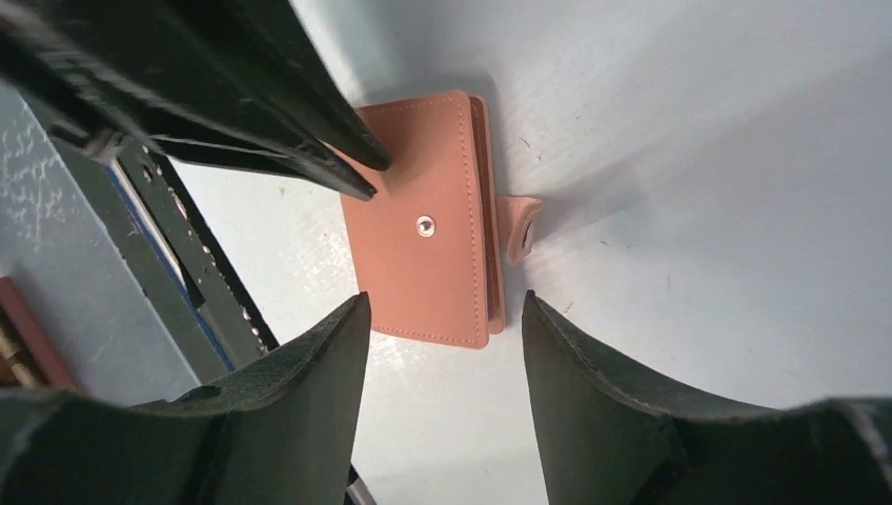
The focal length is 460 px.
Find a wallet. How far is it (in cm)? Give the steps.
Position in the image: (434, 228)
Endpoints: (414, 339), (462, 92)
Size in pixels = √((462 - 414)² + (339 - 92)²) = 252 px
True size ≈ 10.9 cm
Distance = focal length · true size / size in pixels = 460 · 10.9 / 252 = 19.9 cm
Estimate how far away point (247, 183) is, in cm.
27.1
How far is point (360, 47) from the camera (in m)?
0.198
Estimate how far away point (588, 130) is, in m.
0.162
